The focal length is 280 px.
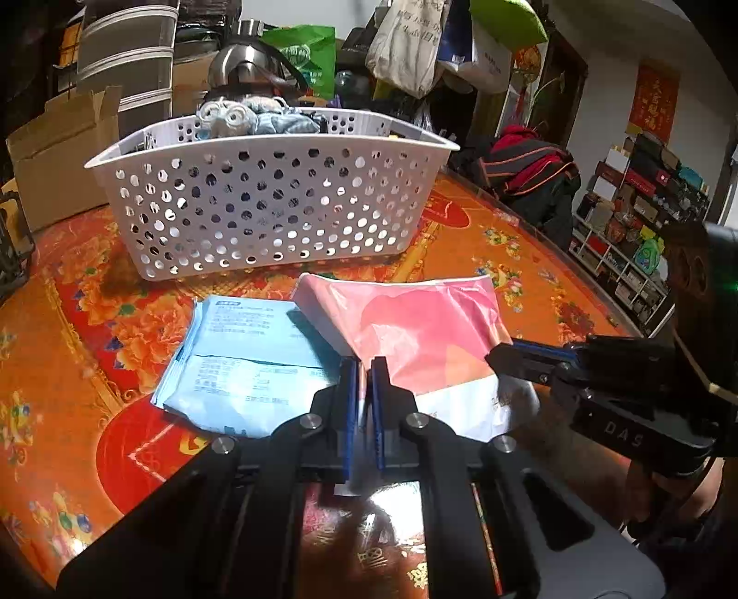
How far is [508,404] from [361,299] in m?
0.11

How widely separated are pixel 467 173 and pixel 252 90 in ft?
2.35

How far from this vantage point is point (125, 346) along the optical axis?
15.6 cm

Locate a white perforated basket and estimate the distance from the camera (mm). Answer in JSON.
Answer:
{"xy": [277, 203], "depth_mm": 187}

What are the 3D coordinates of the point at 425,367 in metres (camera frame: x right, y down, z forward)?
(0.033, 0.039, 0.140)

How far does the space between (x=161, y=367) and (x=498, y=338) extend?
0.22m

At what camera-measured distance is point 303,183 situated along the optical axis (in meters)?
0.18

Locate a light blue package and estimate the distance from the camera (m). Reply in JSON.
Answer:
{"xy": [235, 364], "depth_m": 0.133}

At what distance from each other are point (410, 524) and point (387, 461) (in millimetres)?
91

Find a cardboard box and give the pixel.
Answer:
[60, 152]

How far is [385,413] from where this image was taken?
0.09m

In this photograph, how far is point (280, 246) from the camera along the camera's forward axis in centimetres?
21.8

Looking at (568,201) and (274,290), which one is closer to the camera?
(274,290)

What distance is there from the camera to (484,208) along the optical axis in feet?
1.49

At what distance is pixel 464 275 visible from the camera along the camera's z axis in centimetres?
28.4

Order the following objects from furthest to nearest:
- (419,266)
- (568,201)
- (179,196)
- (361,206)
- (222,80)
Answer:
1. (568,201)
2. (222,80)
3. (419,266)
4. (361,206)
5. (179,196)

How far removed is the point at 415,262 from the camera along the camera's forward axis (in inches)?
11.33

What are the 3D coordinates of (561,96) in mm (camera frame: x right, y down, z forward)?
(1871, -1816, 1666)

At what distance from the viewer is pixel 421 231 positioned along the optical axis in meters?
0.34

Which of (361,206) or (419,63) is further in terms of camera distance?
(419,63)
